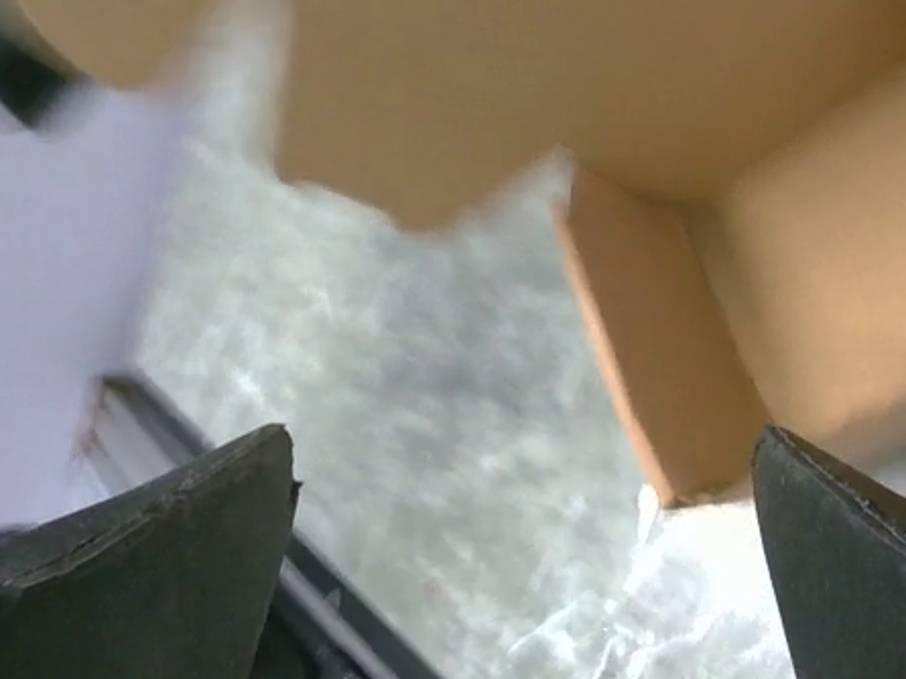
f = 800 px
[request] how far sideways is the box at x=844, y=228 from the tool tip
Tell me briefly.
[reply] Approximately 9.7 centimeters right.
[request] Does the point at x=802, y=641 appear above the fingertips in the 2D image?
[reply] No.
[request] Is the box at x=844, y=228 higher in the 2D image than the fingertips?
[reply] Yes.
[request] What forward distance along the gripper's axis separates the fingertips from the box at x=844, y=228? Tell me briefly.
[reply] 10.7 centimeters from the fingertips.
